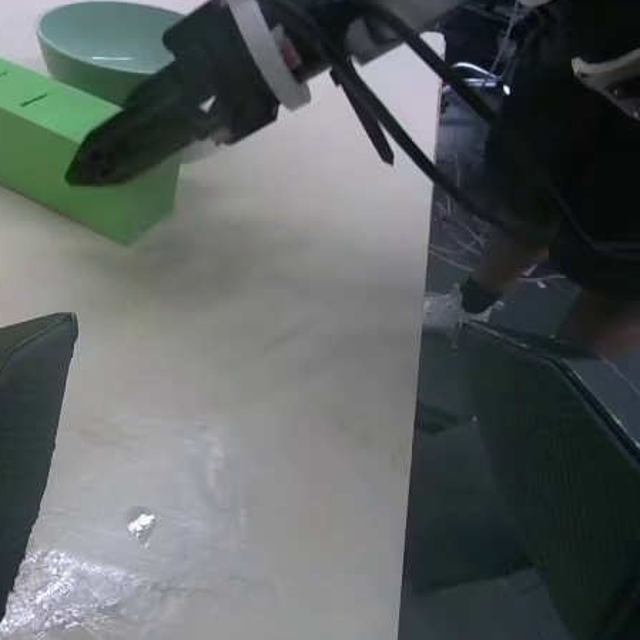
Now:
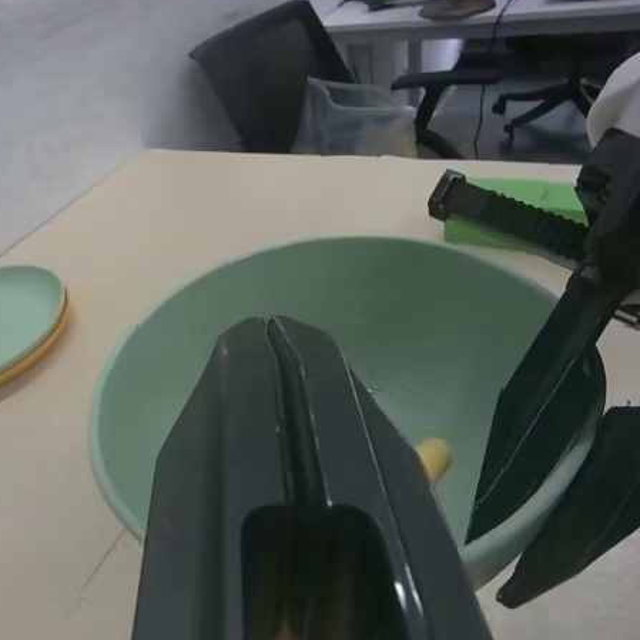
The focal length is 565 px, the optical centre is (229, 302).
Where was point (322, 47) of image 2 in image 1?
out of view
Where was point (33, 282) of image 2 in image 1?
out of view
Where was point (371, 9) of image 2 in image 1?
out of view
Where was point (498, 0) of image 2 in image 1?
out of view
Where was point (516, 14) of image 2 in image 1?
out of view
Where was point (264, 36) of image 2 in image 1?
out of view
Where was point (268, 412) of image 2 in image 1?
on the gripper
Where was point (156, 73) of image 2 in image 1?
out of view
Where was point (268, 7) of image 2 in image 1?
out of view
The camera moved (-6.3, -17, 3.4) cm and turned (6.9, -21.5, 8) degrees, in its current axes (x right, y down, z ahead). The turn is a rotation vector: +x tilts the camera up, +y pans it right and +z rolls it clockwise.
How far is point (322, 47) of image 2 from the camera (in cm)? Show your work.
In image 1: out of view, so can't triangulate
Depth by eye ≈ 113.4 cm
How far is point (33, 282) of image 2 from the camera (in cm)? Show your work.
In image 1: out of view, so can't triangulate
Depth by eye ≈ 66.1 cm
